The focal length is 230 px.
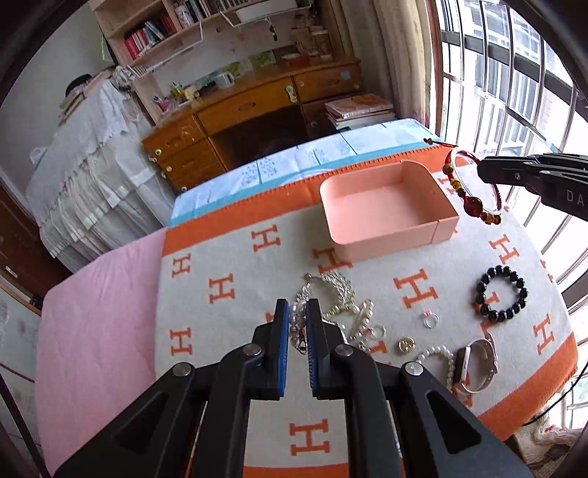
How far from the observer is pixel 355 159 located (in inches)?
16.31

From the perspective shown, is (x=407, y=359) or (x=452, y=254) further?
(x=452, y=254)

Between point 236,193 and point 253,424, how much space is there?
1.373ft

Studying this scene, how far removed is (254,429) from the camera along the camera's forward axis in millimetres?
208

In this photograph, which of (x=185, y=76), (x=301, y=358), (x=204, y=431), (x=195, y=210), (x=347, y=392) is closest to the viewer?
(x=204, y=431)

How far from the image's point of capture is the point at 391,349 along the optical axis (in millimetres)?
223

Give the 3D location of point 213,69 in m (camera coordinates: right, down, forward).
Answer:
(-0.518, -1.179, 1.066)

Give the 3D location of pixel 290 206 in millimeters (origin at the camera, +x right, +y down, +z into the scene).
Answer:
(-4, -74, 387)

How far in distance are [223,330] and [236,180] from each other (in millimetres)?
334

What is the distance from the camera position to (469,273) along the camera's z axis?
234mm

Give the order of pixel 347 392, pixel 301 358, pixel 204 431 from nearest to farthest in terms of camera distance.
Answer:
1. pixel 204 431
2. pixel 347 392
3. pixel 301 358

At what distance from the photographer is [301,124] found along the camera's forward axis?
4.005 feet

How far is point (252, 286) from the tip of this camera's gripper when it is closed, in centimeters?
20.0

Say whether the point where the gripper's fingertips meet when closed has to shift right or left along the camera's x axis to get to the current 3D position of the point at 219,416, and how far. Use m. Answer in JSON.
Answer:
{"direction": "left", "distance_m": 0.020}

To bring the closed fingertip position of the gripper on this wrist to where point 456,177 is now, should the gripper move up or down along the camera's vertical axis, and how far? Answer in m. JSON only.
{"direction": "up", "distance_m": 0.082}

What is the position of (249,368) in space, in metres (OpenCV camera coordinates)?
(-0.015, 0.043, 0.072)

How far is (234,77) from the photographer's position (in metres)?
1.133

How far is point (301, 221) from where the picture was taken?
36.3cm

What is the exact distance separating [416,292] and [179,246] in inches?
16.60

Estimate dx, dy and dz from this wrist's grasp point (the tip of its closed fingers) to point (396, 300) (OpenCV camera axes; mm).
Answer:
(127, 28, 121)

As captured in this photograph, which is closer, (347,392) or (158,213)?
(347,392)

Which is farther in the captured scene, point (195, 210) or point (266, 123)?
point (266, 123)

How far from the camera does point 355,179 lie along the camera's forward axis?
336mm

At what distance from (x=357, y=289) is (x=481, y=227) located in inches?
8.95

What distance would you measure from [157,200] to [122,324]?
2.852 feet

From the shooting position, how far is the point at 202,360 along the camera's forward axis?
0.908 feet

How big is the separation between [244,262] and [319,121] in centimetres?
96.1
